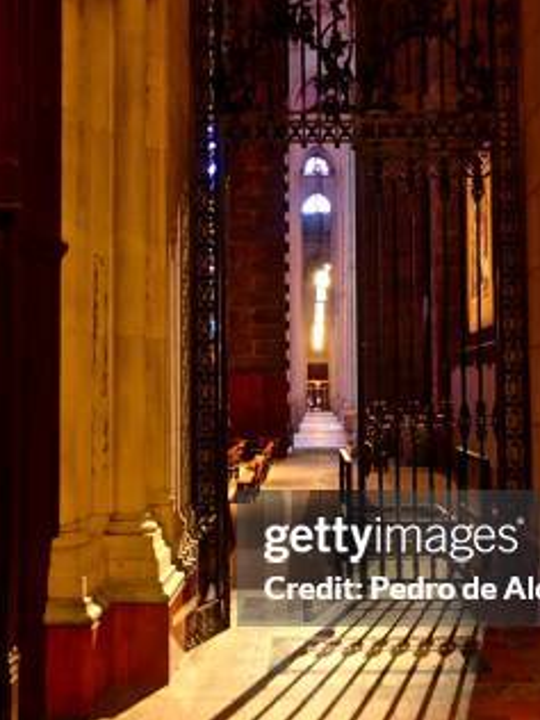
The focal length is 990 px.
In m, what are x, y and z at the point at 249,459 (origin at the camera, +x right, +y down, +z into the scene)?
(-0.26, 1.28, 12.93)

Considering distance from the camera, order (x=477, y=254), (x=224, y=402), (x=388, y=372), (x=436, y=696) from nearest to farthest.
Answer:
(x=436, y=696), (x=224, y=402), (x=477, y=254), (x=388, y=372)

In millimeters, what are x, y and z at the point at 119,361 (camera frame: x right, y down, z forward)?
(-816, 4, 5416)

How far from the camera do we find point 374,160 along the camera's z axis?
6.82 m

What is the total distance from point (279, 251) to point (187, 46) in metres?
11.9

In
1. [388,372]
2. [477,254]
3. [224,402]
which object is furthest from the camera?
[388,372]

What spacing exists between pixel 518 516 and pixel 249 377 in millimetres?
11874

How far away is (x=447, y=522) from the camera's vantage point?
7315 mm

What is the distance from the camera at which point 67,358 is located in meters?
4.96

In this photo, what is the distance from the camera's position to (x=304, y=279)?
29826 millimetres

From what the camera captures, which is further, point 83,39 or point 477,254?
point 477,254

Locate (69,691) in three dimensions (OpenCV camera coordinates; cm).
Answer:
(-94, 155, 472)

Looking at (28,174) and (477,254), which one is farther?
(477,254)

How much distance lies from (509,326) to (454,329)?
4.23 meters

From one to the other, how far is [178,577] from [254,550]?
326cm

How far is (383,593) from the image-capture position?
7.27 m

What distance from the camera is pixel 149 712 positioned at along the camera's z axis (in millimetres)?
4845

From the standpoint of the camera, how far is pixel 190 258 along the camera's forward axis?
668 cm

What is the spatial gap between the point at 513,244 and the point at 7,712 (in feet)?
14.3

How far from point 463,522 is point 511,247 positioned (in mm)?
2012

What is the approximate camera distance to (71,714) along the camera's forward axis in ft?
15.5

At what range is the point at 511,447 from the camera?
680 cm

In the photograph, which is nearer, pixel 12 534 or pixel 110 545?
pixel 12 534
